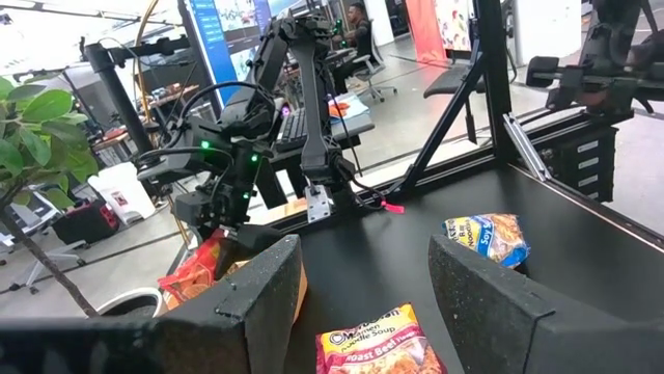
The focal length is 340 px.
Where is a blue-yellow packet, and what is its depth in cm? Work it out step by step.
Location: (488, 233)
Edge pixels: (463, 217), (529, 250)
Size in the image = √((529 - 463)² + (250 - 217)²) = 74 px
Physical size ≈ 10.6 cm
Depth = focal length · physical size / size in the image = 340 · 10.6 / 74 = 48.7 cm
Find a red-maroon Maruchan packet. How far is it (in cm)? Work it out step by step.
Location: (384, 347)
Edge pixels: (316, 339), (425, 339)
Size in the image = 425 - 316 = 109 px
Physical size ≈ 13.2 cm
Depth = focal length · physical size / size in the image = 340 · 13.2 / 109 = 41.2 cm
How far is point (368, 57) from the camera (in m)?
4.64
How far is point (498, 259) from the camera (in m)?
0.46
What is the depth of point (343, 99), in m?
1.41
